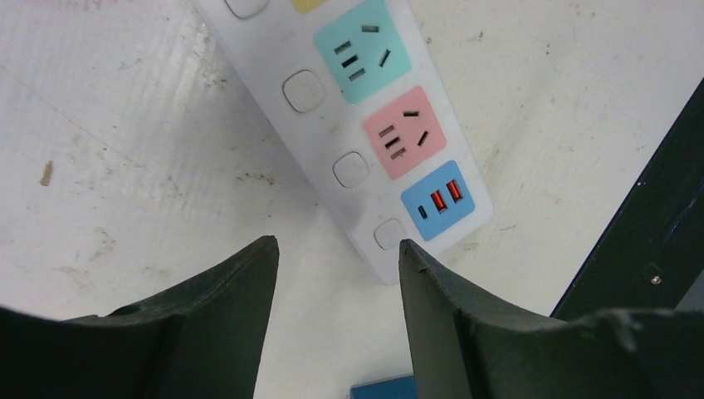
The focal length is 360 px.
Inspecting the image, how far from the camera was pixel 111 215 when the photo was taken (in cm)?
17.7

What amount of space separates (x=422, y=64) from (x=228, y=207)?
4.75 inches

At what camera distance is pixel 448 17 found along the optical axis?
187 millimetres

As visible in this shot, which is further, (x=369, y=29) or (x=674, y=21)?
(x=674, y=21)

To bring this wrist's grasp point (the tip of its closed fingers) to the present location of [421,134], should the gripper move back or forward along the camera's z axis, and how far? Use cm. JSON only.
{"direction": "forward", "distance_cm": 2.3}

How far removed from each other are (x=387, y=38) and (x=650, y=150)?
22.9 centimetres

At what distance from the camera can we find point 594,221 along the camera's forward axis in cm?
26.7

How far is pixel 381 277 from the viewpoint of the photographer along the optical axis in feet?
0.65

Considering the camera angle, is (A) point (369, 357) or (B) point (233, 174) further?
(A) point (369, 357)

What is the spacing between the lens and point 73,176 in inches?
6.57

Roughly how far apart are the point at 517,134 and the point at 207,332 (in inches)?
8.33

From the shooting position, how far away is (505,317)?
0.229 ft

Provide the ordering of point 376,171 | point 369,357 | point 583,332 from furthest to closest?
point 369,357, point 376,171, point 583,332

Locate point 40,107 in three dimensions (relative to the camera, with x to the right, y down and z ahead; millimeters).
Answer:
(-135, -42, 154)

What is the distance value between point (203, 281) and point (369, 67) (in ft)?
0.36

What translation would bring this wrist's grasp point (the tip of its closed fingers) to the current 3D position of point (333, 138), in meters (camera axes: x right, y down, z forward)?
(-0.002, -0.047, 0.014)

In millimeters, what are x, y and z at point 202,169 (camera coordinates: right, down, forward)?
(-75, -18, 181)

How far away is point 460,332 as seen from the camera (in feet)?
0.22

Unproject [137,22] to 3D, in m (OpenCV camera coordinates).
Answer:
(-0.092, -0.078, 0.153)

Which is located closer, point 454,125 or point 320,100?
point 320,100

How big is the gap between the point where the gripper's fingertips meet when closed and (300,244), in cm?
6.6

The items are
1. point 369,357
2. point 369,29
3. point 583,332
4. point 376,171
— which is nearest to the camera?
point 583,332

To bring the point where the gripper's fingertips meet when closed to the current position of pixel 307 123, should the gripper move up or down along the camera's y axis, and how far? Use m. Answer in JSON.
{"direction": "up", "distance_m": 0.052}

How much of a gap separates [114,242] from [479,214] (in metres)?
0.19

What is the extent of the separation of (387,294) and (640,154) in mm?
209

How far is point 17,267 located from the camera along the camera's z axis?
17.4cm

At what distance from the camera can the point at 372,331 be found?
0.811ft
